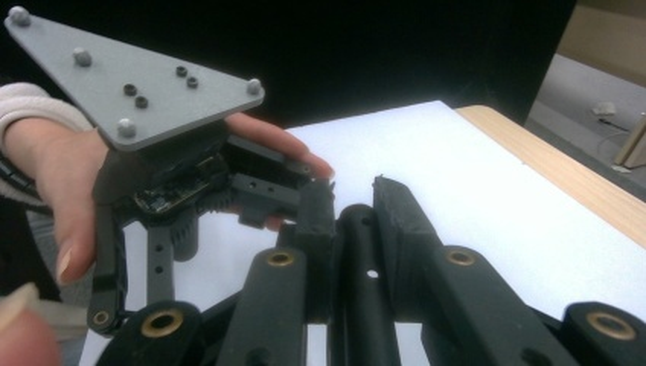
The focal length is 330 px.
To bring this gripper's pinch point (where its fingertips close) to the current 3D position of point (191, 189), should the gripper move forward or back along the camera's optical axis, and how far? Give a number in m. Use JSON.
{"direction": "forward", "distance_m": 0.058}

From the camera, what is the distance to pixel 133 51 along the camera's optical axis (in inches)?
5.58

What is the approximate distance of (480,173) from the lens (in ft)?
1.349

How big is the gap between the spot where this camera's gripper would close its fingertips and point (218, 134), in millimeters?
98

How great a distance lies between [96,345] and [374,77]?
1.212 meters

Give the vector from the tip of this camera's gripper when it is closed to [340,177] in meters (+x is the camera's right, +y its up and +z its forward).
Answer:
(0.013, 0.014, 0.302)

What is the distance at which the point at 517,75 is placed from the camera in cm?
131.2

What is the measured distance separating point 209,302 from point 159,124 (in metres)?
0.200

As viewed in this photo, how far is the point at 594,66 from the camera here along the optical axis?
1430mm

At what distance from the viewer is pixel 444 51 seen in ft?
4.548

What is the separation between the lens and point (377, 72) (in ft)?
4.184

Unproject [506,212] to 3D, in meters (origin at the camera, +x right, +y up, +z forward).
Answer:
(0.198, -0.031, 0.356)

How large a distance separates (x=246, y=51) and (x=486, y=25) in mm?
990

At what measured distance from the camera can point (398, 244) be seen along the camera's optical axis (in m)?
0.078

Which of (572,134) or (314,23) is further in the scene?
(572,134)

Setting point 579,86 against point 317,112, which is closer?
point 317,112

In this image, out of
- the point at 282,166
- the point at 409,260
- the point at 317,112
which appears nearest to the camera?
the point at 409,260

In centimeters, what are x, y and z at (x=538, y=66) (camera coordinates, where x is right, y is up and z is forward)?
(80.2, 43.7, 122.4)

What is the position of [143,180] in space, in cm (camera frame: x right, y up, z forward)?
(-8.6, 0.1, 15.7)

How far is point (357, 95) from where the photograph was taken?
1287mm

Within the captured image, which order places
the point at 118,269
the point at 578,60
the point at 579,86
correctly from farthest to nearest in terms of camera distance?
the point at 579,86 > the point at 578,60 > the point at 118,269

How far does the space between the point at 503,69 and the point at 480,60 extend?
0.326 feet

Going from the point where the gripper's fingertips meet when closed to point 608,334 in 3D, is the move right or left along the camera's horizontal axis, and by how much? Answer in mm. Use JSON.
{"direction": "right", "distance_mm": 37}

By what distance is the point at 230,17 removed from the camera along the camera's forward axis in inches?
36.06

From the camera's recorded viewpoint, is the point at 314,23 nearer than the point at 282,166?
No

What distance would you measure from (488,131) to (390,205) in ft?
1.631

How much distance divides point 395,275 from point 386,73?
1.326 m
